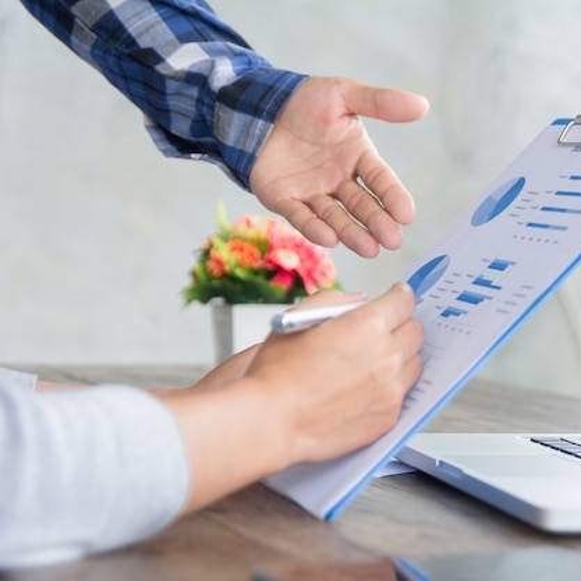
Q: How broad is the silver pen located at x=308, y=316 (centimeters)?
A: 1.0
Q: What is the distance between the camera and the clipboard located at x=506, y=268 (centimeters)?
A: 102.0
